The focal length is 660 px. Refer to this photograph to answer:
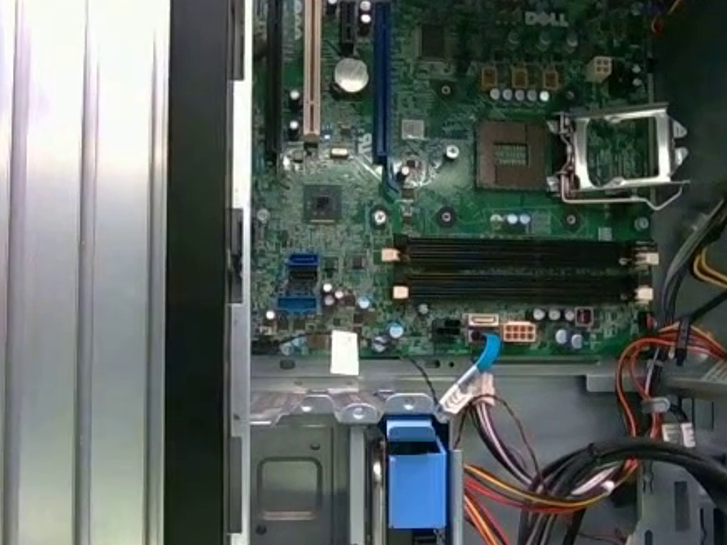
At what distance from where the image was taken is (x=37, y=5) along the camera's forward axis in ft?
1.309

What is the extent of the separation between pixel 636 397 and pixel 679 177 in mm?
129

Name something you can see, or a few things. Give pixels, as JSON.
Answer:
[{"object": "cables", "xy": [589, 484]}]

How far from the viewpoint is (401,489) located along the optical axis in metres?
0.230

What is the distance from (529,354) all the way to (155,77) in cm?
27.4

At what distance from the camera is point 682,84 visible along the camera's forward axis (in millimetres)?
379

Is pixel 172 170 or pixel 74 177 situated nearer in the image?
pixel 172 170

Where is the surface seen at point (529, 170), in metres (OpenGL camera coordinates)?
(0.098, 0.059, -0.391)

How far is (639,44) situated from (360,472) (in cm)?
32.0

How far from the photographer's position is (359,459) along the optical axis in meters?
0.234

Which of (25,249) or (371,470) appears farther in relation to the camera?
(25,249)

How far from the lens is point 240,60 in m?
0.231

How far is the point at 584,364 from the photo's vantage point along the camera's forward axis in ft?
1.289

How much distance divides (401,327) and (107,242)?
6.99 inches

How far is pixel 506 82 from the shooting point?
0.398 m

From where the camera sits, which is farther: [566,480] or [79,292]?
[79,292]

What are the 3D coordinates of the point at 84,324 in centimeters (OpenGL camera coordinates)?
(-16.1, -3.0, -38.1)

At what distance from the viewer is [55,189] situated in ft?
1.275
